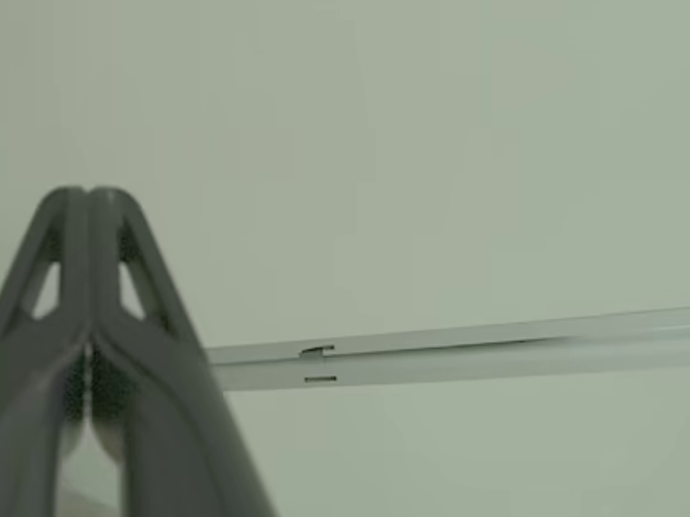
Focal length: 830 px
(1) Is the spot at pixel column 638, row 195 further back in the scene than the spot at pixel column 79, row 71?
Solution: yes
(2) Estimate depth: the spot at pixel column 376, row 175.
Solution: 0.79 m or so.
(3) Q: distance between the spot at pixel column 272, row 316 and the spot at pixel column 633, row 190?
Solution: Roughly 0.34 m in a straight line.
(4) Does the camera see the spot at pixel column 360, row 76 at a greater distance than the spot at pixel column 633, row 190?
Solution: no
